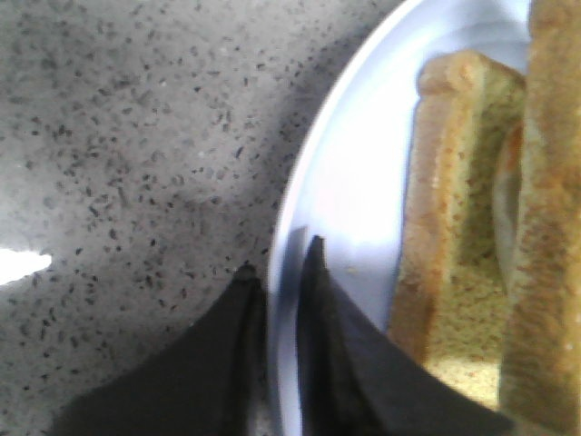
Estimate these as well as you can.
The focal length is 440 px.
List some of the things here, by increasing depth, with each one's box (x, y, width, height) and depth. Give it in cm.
1. bread slice: [500, 0, 81, 436]; 9.8 cm
2. bread slice: [389, 50, 136, 359]; 13.5 cm
3. white plate: [268, 0, 261, 436]; 14.2 cm

